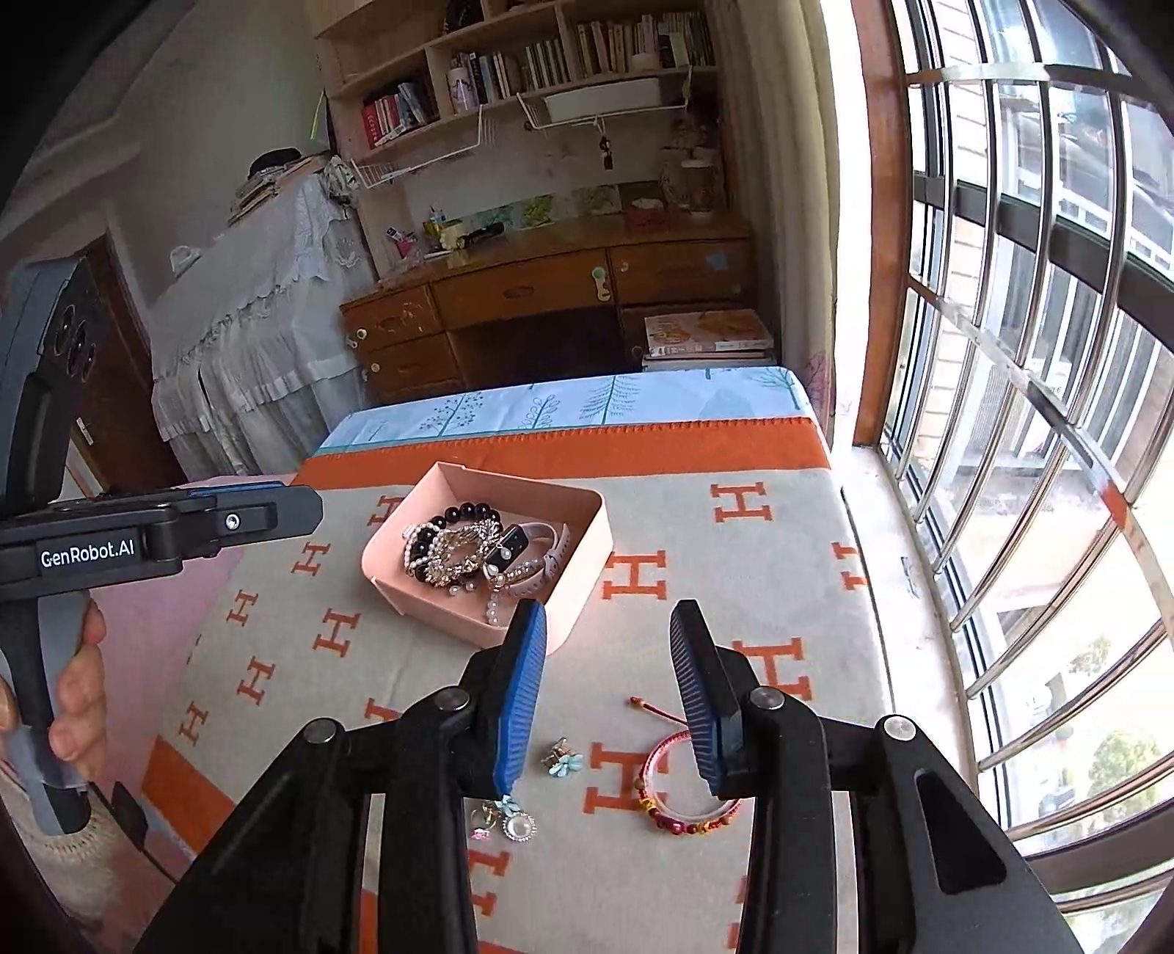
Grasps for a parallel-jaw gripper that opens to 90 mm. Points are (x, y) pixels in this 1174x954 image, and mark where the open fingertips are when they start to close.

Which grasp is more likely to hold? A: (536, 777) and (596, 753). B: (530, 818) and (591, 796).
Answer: A

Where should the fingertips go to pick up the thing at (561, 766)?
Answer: [[525, 781], [597, 732]]

